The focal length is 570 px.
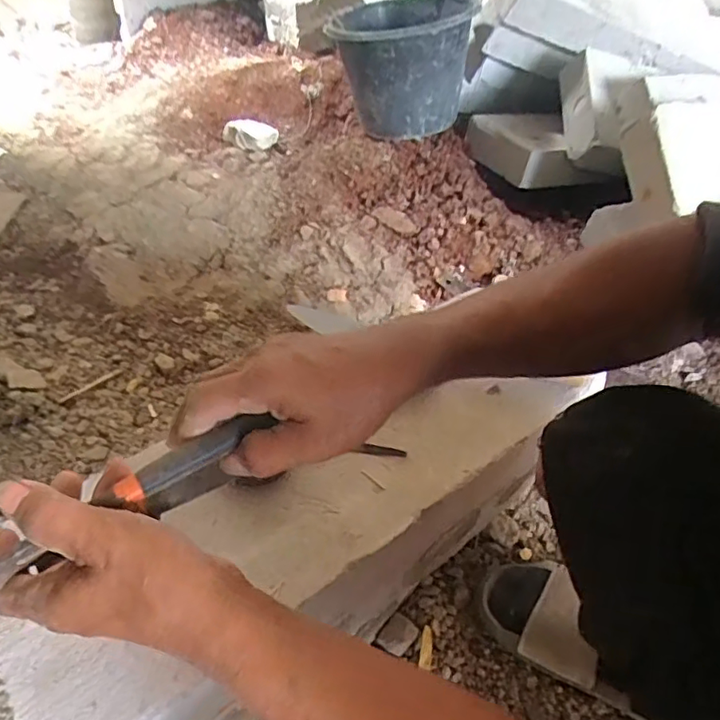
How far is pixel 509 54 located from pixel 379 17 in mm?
279

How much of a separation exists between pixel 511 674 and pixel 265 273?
2.406ft

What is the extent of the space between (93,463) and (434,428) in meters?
0.474

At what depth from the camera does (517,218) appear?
1045mm

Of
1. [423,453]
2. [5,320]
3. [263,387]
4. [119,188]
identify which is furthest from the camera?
[119,188]

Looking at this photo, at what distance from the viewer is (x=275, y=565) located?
42.4 centimetres

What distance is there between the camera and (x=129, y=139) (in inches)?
52.89

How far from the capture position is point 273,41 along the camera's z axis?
5.980 ft

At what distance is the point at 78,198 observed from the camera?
1.181 m

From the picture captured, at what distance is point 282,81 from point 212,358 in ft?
2.789

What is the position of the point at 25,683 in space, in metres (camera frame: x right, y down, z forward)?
(-0.211, 0.205, 0.350)

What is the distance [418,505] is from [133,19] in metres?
1.976

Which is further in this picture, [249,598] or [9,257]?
[9,257]

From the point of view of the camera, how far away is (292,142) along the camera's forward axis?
51.55 inches

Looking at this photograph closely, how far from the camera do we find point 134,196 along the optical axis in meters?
1.150

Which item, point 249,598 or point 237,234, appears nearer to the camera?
point 249,598

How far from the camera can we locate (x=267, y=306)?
0.997m

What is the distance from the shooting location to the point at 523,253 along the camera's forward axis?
3.401ft

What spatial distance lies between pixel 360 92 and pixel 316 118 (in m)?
0.312

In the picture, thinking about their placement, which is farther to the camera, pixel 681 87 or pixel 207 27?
pixel 207 27

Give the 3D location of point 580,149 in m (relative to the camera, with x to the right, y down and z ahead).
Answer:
(0.396, -0.377, 1.044)

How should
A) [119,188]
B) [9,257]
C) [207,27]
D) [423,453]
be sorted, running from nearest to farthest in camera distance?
[423,453] → [9,257] → [119,188] → [207,27]

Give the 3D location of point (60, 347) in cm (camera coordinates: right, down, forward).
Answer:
(-47.7, -2.0, 90.2)
